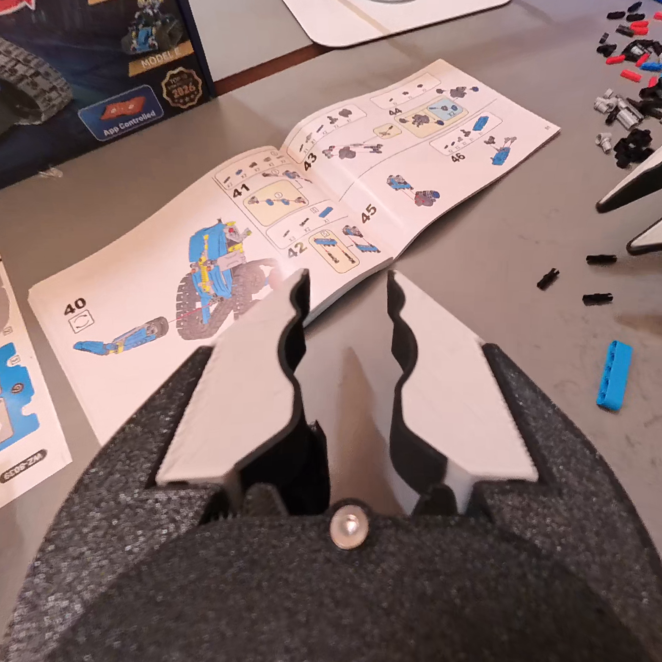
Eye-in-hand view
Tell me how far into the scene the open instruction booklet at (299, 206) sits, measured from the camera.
Approximately 0.215 meters.
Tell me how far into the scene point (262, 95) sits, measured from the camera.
Approximately 0.278 meters.
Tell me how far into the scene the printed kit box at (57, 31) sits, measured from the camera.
Approximately 0.196 meters.
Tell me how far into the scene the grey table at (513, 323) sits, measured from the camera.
Approximately 0.193 meters.
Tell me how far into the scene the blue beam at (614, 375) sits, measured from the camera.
Approximately 0.173 meters.
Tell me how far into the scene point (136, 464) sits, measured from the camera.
Approximately 0.069 meters.
